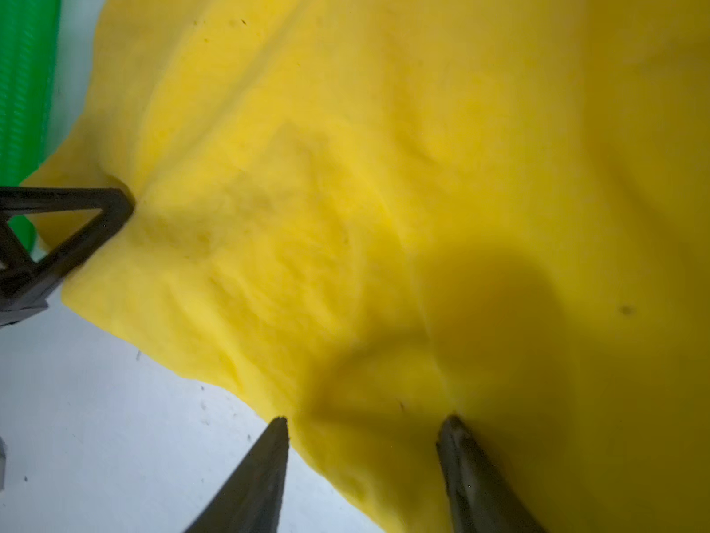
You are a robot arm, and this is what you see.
Looking at the yellow shorts near (x=448, y=184) and the table near (x=102, y=439), the one further back is the table.
The estimated depth of the point at (x=179, y=306) from the camera is 15 centimeters.
Between the point at (x=339, y=445) and the point at (x=463, y=212), the one more in the foreground is the point at (x=463, y=212).
The straight-line distance between the yellow shorts near (x=448, y=184) and the table near (x=102, y=439) is 28 centimeters.
The camera's distance to the point at (x=479, y=459) comes out to 7 centimeters.
In this image, the depth of the point at (x=408, y=27) is roughly 9 centimeters.
The Euclidean distance from the point at (x=408, y=27) to the point at (x=378, y=271) measures 7 centimeters.
The estimated depth of the point at (x=378, y=271) from the camera is 10 centimeters.
